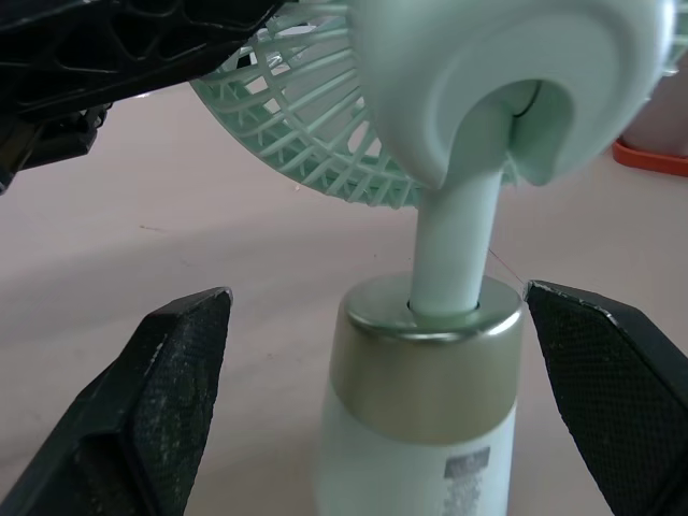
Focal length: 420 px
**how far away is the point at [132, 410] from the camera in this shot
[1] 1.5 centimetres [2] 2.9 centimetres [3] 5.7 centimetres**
3

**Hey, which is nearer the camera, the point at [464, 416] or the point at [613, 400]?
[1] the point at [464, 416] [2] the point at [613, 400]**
2

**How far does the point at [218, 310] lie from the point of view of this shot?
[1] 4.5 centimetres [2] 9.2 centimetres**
2

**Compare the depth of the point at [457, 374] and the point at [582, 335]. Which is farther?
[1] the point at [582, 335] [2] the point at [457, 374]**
2

